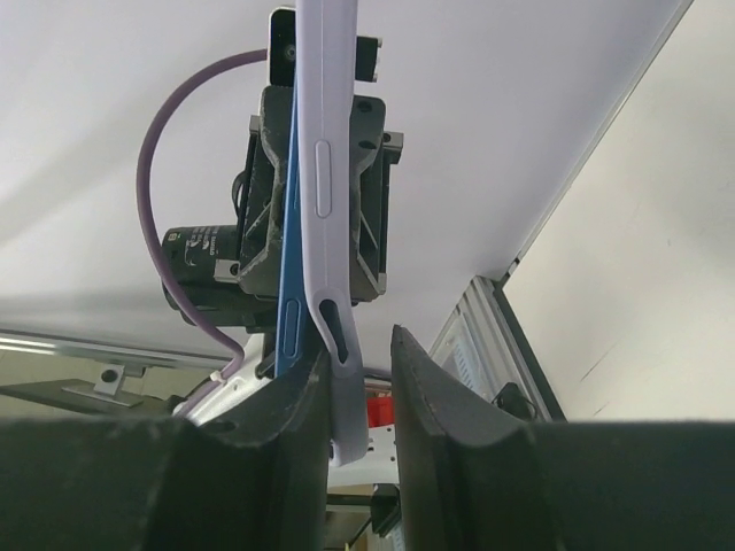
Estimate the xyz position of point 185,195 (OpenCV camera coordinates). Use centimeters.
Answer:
(-25.0, -11.7, 60.9)

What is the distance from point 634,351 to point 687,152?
0.20 metres

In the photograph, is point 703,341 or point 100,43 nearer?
point 703,341

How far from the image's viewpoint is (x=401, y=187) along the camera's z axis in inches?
25.50

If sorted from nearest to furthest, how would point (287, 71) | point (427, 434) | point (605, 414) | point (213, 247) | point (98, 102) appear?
point (427, 434)
point (287, 71)
point (213, 247)
point (605, 414)
point (98, 102)

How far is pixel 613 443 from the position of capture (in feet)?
0.11

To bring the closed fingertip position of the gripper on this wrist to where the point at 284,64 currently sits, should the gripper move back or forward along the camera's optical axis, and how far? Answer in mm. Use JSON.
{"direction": "forward", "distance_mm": 75}

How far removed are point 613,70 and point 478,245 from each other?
0.30m

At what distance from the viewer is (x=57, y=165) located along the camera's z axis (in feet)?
1.85

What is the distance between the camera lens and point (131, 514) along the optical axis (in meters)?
0.03

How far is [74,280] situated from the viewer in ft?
2.27

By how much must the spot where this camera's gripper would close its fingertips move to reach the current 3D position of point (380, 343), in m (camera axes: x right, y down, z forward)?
(0.024, 0.103, 0.718)

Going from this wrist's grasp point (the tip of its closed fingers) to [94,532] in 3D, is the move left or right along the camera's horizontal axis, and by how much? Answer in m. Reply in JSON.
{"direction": "left", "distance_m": 0.016}

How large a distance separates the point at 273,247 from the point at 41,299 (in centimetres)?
72.5

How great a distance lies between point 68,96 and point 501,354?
0.64 metres

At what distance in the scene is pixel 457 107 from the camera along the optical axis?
0.58m

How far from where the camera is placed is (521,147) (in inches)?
24.59

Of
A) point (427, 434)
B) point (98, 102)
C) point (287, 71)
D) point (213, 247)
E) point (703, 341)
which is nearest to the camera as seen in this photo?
point (427, 434)

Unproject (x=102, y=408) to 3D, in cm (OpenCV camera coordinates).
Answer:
(-42.1, 20.0, 70.2)

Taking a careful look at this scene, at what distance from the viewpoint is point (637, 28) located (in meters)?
0.53

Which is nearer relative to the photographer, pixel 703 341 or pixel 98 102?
pixel 703 341

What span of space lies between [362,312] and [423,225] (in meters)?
0.21

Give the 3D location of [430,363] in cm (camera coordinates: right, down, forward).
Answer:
(1.5, 2.0, 10.7)

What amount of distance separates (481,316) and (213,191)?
0.45 m

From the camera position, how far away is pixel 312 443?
0.09 metres

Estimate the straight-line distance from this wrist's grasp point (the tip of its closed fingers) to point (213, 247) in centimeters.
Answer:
15.7

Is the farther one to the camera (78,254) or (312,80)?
(78,254)
